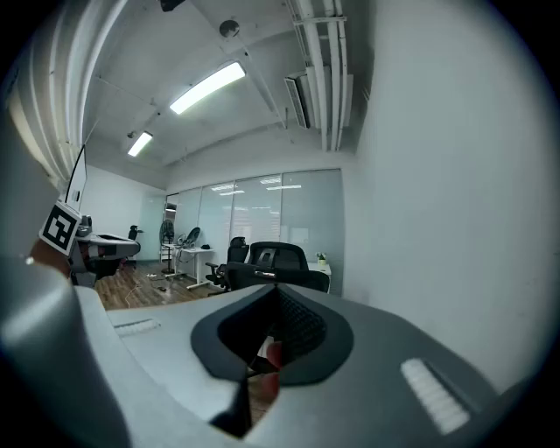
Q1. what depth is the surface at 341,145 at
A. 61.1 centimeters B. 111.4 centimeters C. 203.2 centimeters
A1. C

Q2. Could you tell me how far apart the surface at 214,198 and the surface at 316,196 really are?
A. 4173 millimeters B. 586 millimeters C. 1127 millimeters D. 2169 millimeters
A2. D

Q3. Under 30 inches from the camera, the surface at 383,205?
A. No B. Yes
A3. A

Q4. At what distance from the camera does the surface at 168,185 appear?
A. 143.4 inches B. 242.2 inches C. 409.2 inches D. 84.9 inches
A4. A

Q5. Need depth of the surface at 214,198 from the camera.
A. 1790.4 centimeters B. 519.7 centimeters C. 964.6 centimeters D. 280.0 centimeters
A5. D

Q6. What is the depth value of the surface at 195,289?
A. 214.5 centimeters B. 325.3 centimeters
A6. A

